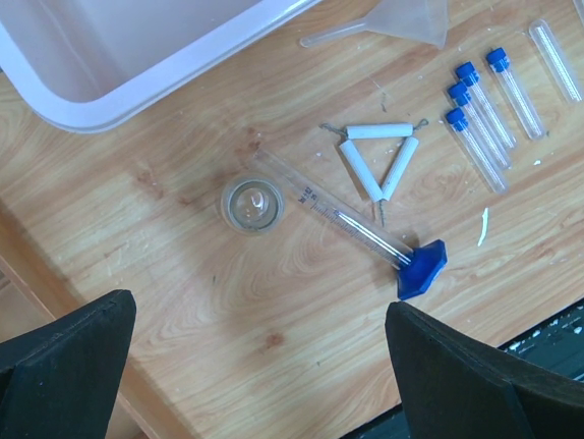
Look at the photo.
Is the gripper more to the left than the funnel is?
Yes

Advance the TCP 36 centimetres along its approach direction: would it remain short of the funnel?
No

